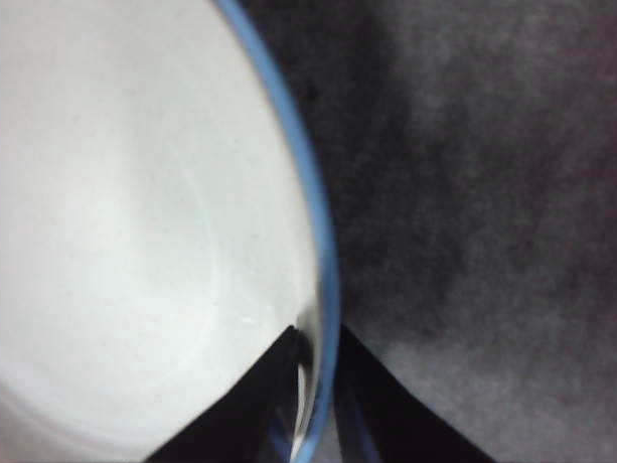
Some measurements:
How much distance separates the camera from the blue plate at (x=321, y=253)? [m] No need to be exact.
about 0.13 metres

Is the distance from the camera to the surface at (x=522, y=413) greater than the distance to the white plate at (x=116, y=245)? (Y/N)
N

Work out how far the blue plate at (x=321, y=253) is from the white plate at (x=116, y=245). [m] No need to be exact.
about 0.07 metres

